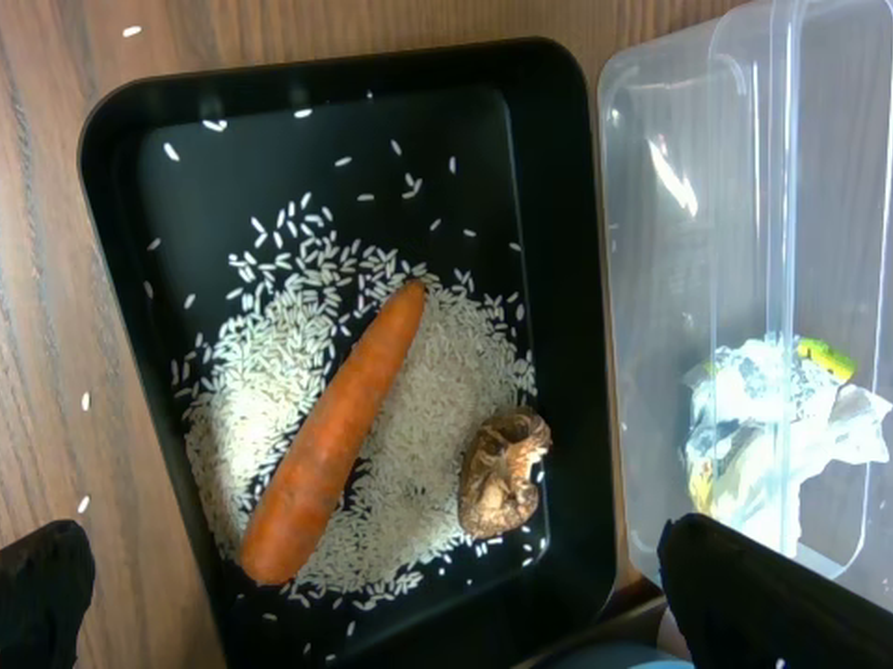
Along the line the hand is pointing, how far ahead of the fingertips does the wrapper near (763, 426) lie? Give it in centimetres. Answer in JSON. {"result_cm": 20.1}
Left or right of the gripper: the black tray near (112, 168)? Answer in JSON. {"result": "left"}
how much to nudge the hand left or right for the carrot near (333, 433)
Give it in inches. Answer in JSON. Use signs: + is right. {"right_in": -0.7}
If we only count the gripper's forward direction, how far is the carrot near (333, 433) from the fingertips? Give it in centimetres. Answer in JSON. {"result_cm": 12.7}
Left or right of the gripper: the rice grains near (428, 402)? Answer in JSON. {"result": "right"}
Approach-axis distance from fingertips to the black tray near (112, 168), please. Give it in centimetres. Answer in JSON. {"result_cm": 13.9}
